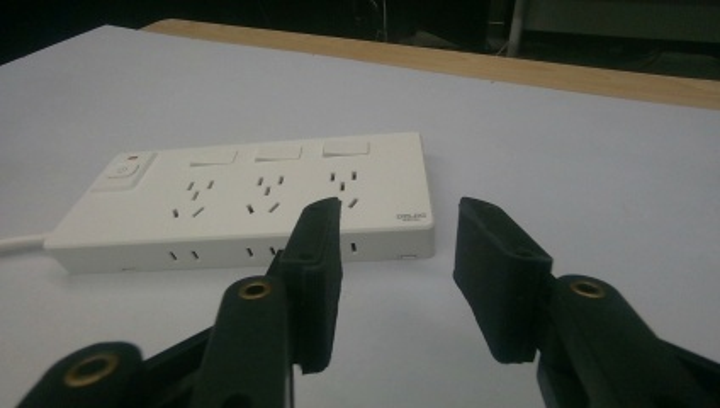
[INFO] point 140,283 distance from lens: 20.6 cm.
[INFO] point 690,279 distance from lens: 18.0 cm.
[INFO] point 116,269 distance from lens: 21.0 cm.
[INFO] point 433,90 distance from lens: 32.7 cm.
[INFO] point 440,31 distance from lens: 184.1 cm.
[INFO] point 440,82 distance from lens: 33.6 cm.
